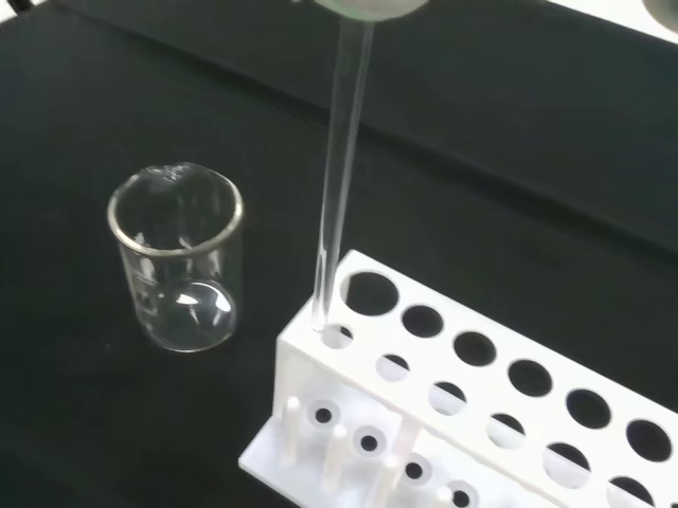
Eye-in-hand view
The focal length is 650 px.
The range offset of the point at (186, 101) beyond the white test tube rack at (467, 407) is 272 millimetres.
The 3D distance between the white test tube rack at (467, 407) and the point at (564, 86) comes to 450 millimetres.
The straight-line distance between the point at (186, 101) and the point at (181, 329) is 257 millimetres.
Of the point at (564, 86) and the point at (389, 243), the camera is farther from the point at (564, 86).
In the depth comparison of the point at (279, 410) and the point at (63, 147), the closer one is the point at (279, 410).
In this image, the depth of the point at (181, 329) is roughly 388 millimetres.
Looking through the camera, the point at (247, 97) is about 580 millimetres away.
